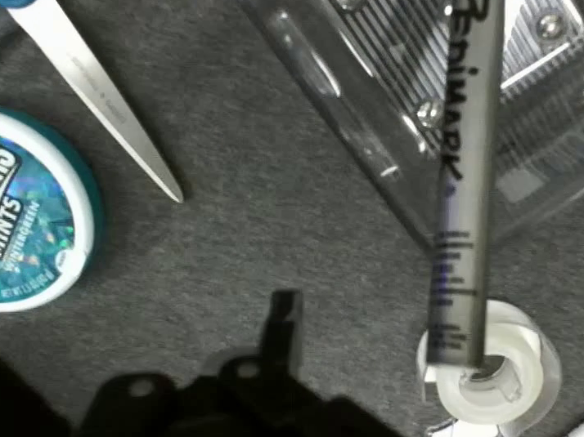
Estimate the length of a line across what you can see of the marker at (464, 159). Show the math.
True size ≈ 1.3 cm
Opposite edges: (440, 158), (491, 161)
Size in the image = √((491 − 440)² + (161 − 158)²) = 51 px
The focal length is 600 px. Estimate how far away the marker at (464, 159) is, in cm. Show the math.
Depth = focal length × true size / size in the image = 600 × 1.3 / 51 = 15.3 cm
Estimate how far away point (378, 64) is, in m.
0.22
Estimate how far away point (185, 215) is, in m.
0.23
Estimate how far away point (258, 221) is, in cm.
23.7
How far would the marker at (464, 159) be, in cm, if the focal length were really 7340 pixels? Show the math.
Depth = focal length × true size / size in the image = 7340 × 1.3 / 51 = 187.1 cm
